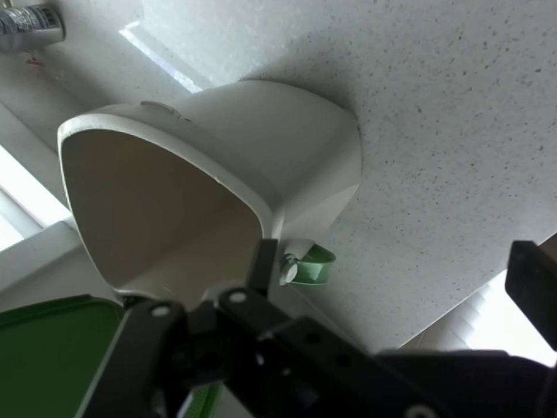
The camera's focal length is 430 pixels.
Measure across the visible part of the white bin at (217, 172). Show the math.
Physical size ≈ 30.4 cm
Opposite edges: (76, 221), (360, 169)
Apparent size = √((360 − 76)² + (221 − 169)²) = 289 px
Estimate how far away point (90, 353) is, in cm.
40.4
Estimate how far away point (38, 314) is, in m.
0.43
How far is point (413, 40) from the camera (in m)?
0.40
